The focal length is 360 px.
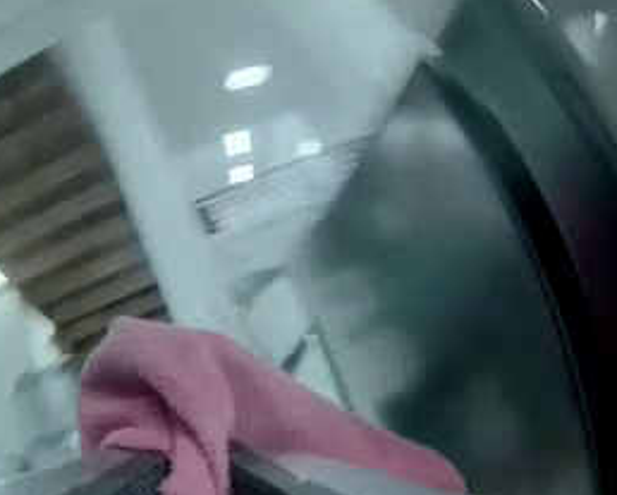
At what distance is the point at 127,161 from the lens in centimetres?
123.4

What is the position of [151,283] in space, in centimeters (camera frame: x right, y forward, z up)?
(-126.1, 272.9, -29.1)

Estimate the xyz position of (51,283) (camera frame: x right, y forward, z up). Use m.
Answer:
(-1.935, 2.265, -0.265)

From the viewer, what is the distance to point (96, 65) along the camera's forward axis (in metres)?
1.304

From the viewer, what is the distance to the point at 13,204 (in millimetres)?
1781

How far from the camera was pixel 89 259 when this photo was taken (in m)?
2.324

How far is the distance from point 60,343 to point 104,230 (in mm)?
1332

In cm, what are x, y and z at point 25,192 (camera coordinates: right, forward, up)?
(-175.5, 180.2, 38.7)

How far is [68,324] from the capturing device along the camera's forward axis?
2573 mm

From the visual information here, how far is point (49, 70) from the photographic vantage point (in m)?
1.489

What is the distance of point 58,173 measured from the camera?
1862 millimetres

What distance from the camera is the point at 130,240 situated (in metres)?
2.400

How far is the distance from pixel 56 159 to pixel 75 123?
0.286 m

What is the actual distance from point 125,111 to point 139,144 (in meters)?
0.178

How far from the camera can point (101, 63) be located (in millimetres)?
1311
